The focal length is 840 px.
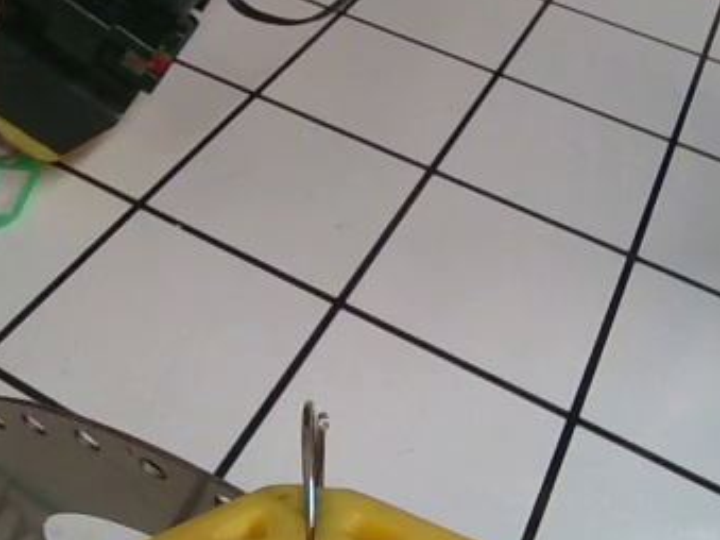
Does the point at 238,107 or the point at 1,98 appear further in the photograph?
the point at 238,107

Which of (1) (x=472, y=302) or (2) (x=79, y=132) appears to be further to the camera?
(1) (x=472, y=302)

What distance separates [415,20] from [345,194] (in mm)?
166

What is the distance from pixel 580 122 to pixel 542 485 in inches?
8.80

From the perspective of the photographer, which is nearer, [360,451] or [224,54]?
[360,451]

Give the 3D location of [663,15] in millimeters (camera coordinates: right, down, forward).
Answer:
(195, -164, 550)

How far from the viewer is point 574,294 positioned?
37.1 centimetres

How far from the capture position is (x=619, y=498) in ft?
1.009

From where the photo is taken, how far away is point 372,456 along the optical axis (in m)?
0.302

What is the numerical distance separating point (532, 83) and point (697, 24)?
0.153 metres

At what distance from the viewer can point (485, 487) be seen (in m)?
0.302

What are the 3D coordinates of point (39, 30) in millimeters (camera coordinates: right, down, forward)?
(-122, -91, 306)

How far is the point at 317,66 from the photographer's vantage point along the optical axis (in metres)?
0.454

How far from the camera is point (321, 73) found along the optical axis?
45.0 cm

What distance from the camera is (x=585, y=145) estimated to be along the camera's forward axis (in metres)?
0.443

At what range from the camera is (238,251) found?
357 millimetres
